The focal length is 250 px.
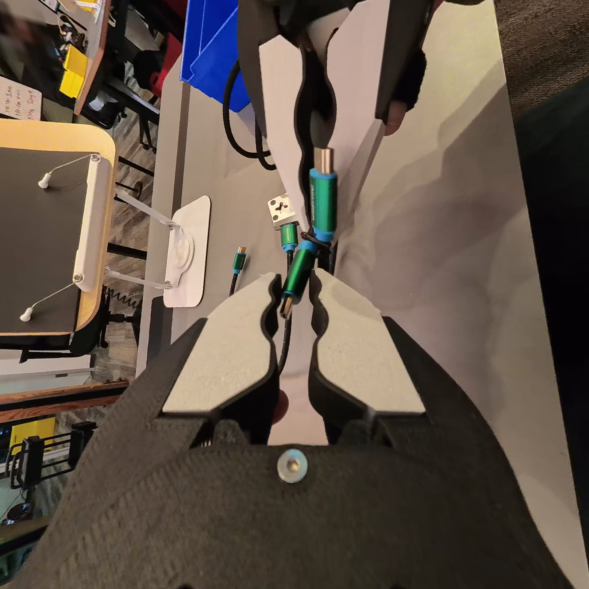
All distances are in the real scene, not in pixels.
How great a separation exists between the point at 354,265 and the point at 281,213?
4.14 inches

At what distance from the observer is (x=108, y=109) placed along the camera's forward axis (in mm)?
2323

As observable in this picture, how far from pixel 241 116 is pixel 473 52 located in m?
0.36

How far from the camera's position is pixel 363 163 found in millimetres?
122

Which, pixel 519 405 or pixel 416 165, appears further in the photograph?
pixel 416 165

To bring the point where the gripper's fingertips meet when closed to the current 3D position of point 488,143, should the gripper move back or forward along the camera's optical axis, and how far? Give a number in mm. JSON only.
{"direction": "forward", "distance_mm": 64}

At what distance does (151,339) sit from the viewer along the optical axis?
1.949 ft

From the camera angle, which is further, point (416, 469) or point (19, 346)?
point (19, 346)

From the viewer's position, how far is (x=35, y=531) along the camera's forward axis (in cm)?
116.2

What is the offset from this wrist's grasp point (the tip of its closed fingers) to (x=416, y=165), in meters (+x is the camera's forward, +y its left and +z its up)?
(0.100, -0.119, 0.116)

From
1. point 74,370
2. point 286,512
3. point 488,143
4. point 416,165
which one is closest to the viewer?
point 286,512

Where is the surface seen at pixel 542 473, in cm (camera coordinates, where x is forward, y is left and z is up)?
(16.4, -16.5, -11.9)

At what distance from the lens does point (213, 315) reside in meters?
0.10

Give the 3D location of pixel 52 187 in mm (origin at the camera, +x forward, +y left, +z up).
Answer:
(380, 373, 164)

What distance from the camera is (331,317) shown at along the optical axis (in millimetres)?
93

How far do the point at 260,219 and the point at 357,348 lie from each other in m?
0.34

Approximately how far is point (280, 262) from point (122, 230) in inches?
147.93

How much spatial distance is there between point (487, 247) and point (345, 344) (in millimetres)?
189

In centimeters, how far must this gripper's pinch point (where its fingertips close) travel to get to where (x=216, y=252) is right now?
35.1

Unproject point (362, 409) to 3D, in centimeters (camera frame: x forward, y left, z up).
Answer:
(6.3, -1.7, -2.9)

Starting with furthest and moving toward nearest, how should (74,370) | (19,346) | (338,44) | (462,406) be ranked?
1. (74,370)
2. (19,346)
3. (338,44)
4. (462,406)

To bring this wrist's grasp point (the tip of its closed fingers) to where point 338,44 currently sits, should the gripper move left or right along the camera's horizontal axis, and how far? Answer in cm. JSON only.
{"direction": "right", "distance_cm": 1.9}

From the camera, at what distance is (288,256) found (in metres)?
0.27

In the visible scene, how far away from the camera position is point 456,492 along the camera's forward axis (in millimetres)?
46

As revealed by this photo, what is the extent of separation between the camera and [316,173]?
0.372 feet

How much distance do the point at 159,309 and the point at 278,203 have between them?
0.43 m
